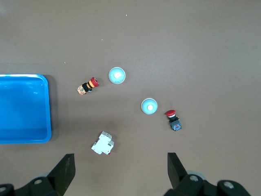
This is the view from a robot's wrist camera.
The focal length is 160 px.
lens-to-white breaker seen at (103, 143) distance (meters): 0.604
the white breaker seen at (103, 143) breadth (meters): 0.064
